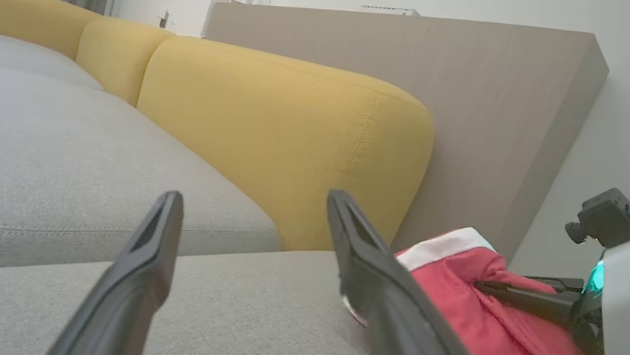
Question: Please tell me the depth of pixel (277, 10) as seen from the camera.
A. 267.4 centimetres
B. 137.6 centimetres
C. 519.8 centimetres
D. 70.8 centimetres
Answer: B

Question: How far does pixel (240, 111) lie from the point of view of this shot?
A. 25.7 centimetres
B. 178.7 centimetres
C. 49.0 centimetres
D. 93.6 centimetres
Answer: D

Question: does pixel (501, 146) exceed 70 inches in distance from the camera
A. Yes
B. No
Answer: B

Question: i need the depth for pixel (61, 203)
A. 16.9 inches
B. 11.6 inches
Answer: A

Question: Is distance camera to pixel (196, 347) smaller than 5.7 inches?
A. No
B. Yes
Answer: A

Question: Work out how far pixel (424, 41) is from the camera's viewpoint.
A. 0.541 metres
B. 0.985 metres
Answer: B

